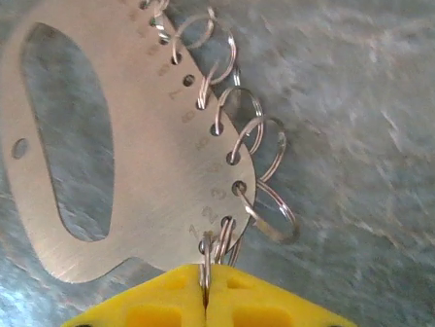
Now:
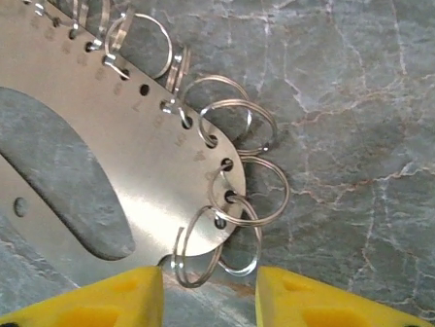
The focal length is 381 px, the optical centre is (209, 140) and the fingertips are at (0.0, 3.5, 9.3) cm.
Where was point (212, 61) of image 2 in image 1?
[306, 79]
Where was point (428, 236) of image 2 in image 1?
out of view
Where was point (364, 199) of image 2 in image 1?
out of view
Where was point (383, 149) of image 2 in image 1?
out of view
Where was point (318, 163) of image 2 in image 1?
[404, 207]
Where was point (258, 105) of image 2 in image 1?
[349, 135]
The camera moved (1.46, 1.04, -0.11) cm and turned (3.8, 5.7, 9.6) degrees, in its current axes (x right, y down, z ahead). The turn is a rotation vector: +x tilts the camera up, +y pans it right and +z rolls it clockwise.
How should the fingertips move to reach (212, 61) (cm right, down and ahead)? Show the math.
Match in image 1: (306, 79)
Lens distortion: small
Corrected for the turn = (306, 79) rotated by (-3.8, -5.7, -9.6) degrees = (257, 94)
Parallax in x = 257 - 212 = 45 px
Pixels from centre = 257 - 209 = 48 px
Depth = (focal length × move right - pixels from centre × move ahead) / parallax = (381 × 1.46 - 48 × (-0.11)) / 45 = (556.26 - (-5.28)) / 45 = 561.54 / 45 = 12.5 cm
Right of the camera = (x - centre x) × depth / focal length = (212 - 209) × 12.5 / 381 = 0.1 cm
Down from the camera = (y - centre y) × depth / focal length = (61 - 140) × 12.5 / 381 = -2.6 cm
Offset = (right, down, depth) - fingertips = (0.1, -2.6, 12.5) - (0.0, 3.5, 9.3) = (0.1, -6.1, 3.2) cm
Would closing now pinch that exact spot? no
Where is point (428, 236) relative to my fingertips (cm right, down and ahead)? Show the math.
Match in image 1: out of view, so can't triangulate
Estimated depth ≈ 9.5 cm
Right of the camera = (x - centre x) × depth / focal length = (428 - 209) × 9.5 / 381 = 5.5 cm
Down from the camera = (y - centre y) × depth / focal length = (236 - 140) × 9.5 / 381 = 2.4 cm
Offset = (right, down, depth) - fingertips = (5.5, 2.4, 9.5) - (0.0, 3.5, 9.3) = (5.5, -1.1, 0.2) cm
Would closing now pinch that exact spot? no
